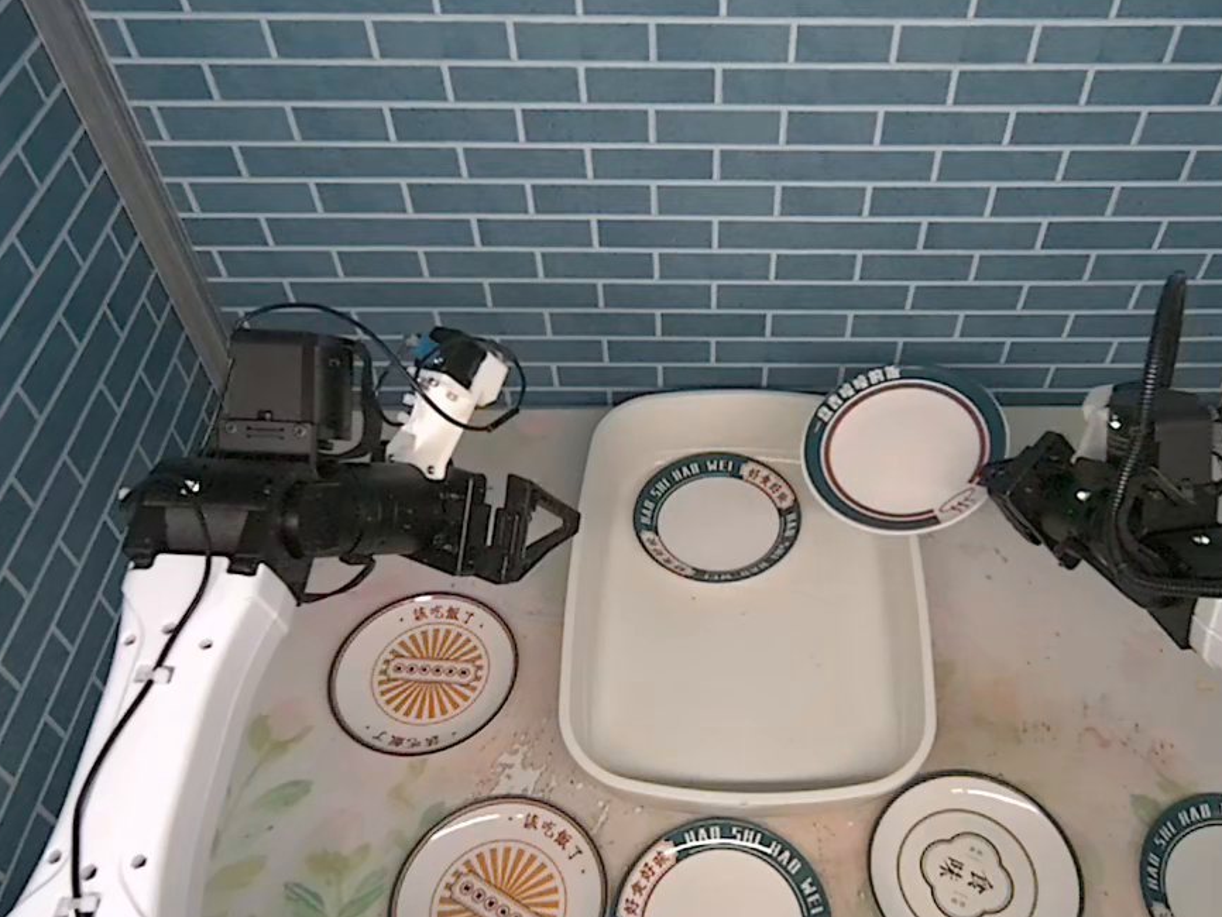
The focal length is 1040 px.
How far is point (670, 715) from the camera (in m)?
0.97
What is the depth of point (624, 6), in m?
0.90
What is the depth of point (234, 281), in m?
1.13
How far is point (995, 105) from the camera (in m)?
0.97
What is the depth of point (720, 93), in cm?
96.7
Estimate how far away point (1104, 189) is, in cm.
104.9
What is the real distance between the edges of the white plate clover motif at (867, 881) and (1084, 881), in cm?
18.2
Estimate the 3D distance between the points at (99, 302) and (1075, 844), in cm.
101.8
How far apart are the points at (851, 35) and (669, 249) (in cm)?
28.5
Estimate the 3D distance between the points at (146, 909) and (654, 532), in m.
0.72
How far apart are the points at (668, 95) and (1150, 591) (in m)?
0.62
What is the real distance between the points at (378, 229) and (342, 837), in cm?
60.0
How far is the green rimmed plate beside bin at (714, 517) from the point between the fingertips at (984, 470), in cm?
33.2
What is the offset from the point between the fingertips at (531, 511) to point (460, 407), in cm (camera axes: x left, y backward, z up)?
3.1, 8.0, 6.6
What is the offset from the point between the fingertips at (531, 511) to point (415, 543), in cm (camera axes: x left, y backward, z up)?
5.4, 10.0, -1.9
